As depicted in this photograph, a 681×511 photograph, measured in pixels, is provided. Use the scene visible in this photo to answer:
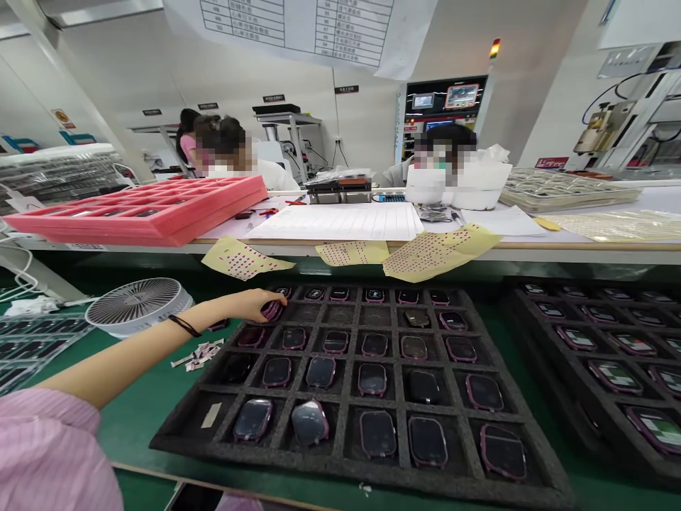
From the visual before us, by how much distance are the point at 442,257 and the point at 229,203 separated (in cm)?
46.4

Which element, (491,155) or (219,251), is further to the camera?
(219,251)

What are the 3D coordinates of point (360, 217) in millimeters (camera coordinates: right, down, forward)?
(41, -101, 453)

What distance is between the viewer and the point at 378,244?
0.37m

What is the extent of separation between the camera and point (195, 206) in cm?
42.0

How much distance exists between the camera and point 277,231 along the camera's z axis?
0.42 meters

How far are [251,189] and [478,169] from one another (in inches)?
20.05

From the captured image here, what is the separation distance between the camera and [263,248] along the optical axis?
426 mm

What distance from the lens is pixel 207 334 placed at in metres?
0.50

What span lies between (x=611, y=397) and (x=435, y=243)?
0.32 metres

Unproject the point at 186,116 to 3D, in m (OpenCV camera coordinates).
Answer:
(-1.251, -1.497, 1.885)

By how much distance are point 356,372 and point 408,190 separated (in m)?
0.51

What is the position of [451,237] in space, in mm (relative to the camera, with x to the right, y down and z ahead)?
(167, -36, 337)

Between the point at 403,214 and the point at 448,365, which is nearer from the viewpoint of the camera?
the point at 448,365

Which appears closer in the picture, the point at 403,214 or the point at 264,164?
the point at 403,214

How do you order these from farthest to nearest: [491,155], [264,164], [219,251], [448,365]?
[264,164], [219,251], [491,155], [448,365]

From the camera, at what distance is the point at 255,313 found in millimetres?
392

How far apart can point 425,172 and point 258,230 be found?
406mm

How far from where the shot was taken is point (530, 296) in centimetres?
43.1

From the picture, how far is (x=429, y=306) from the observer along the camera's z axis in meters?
0.44

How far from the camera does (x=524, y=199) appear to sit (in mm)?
442

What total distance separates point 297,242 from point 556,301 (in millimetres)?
506

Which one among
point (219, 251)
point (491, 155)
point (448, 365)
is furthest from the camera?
point (219, 251)
